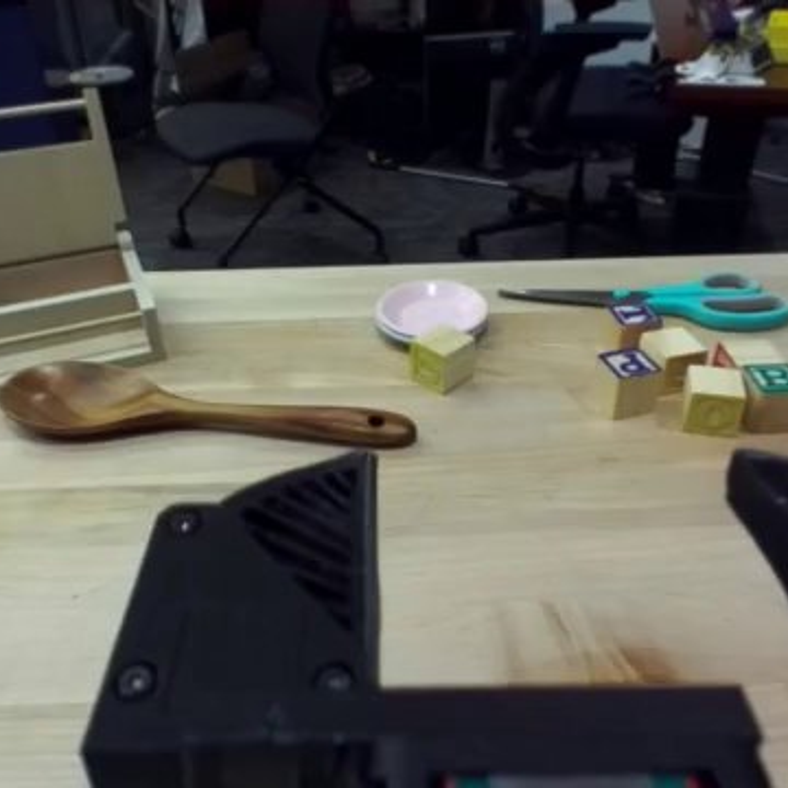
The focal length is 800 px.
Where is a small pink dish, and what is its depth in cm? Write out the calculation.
Location: (425, 305)
Edge pixels: (377, 308), (487, 308)
Span in the image = 487 - 377 = 110 px
Physical span ~ 7.9 cm
Depth = focal length * physical span / span in the image = 800 * 7.9 / 110 = 57.5 cm
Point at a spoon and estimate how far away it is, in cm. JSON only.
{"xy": [71, 397], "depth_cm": 49.1}
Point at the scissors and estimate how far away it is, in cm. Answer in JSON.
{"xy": [723, 303], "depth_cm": 58.5}
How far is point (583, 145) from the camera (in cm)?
214.9
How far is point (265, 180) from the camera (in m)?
3.109
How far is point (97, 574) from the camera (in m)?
0.395
